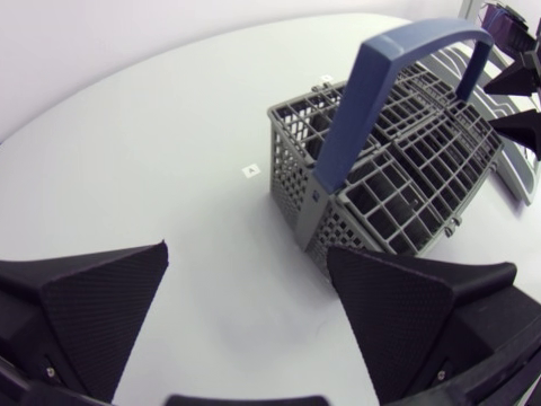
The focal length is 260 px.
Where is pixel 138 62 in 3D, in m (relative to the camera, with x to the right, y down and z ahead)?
(-0.285, -0.304, 0.441)

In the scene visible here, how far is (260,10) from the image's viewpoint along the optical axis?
49.3cm

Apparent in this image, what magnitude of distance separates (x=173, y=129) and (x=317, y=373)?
347mm

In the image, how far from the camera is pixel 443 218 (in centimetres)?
14.1

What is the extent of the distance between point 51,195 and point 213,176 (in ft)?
0.832

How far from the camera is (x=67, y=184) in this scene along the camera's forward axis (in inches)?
11.11

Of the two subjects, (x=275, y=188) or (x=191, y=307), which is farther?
(x=275, y=188)

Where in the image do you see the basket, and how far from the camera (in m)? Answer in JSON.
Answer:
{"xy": [404, 169], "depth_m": 0.156}

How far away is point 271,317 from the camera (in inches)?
8.78

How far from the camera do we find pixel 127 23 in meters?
0.355

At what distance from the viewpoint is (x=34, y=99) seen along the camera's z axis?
338 millimetres

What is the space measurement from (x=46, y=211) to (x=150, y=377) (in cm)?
26.7

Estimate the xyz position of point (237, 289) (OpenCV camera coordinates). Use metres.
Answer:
(-0.031, 0.083, 0.234)

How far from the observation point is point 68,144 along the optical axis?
1.041 feet

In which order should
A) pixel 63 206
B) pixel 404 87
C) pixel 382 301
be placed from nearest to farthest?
pixel 382 301 < pixel 404 87 < pixel 63 206

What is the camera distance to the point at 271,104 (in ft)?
1.173

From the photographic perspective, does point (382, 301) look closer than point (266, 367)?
Yes

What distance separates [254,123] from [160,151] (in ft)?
0.436
